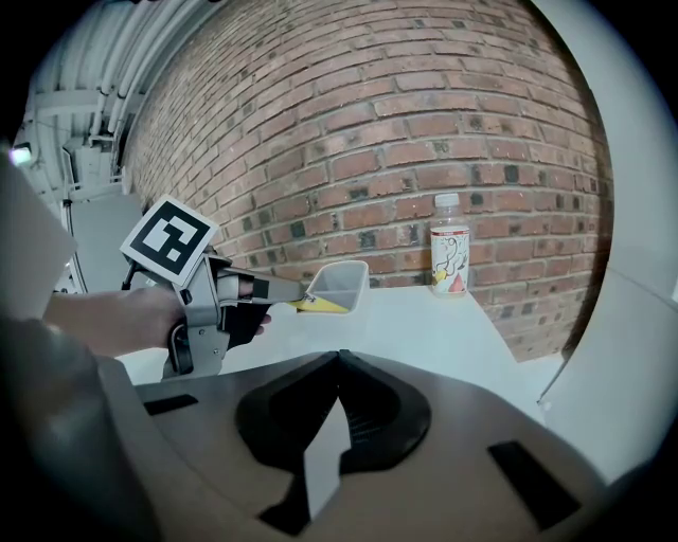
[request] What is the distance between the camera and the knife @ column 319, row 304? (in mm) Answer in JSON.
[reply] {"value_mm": 225}
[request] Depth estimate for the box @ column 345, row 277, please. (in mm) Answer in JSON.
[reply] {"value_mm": 296}
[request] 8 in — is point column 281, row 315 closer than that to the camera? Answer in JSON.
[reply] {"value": false}
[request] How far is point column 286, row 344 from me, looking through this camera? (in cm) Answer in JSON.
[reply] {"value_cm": 24.4}
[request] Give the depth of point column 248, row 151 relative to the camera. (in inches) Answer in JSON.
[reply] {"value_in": 14.0}
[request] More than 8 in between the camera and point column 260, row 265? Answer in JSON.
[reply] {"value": true}
